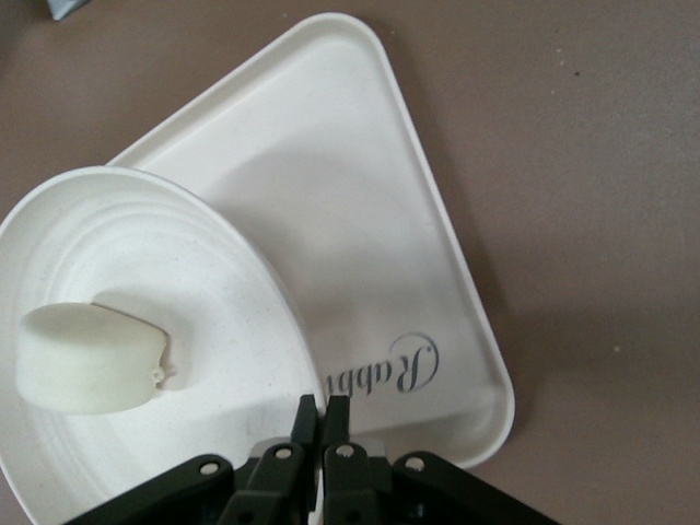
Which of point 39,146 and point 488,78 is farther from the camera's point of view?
point 39,146

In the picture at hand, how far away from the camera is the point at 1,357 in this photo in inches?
7.72

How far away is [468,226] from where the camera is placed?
195 millimetres

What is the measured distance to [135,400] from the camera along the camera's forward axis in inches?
7.17

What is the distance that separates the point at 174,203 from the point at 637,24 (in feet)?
0.636

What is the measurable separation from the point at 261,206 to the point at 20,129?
0.832 ft

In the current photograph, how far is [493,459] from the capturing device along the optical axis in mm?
199

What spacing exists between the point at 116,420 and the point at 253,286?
10.3cm

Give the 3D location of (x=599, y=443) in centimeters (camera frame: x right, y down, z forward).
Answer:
(10.5, 7.6, 17.9)

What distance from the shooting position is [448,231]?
190 mm

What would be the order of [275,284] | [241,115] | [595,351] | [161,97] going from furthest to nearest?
[161,97]
[241,115]
[595,351]
[275,284]

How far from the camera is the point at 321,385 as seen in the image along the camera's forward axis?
0.494ft

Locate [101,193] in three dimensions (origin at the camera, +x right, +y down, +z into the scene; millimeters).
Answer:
(-101, -28, 168)

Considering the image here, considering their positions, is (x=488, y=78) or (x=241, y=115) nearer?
(x=488, y=78)

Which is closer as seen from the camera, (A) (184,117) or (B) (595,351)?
(B) (595,351)

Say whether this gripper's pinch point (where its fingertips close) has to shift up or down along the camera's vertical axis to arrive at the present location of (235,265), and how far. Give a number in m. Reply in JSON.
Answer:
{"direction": "up", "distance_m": 0.059}

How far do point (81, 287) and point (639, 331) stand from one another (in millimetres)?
242

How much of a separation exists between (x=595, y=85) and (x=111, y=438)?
0.884ft

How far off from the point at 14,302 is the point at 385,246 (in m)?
0.172

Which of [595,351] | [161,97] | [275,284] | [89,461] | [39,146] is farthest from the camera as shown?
[39,146]

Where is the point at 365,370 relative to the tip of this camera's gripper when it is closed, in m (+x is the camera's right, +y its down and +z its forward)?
(0.018, -0.004, 0.057)

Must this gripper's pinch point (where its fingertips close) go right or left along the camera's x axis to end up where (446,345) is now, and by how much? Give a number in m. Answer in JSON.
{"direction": "right", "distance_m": 0.056}

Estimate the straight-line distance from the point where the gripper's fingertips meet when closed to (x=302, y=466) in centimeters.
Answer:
5.0

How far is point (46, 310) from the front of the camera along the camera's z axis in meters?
0.177

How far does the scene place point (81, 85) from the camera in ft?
0.997

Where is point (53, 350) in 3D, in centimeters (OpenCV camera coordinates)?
(-11.7, 3.4, 16.4)

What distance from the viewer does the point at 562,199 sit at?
17.8 centimetres
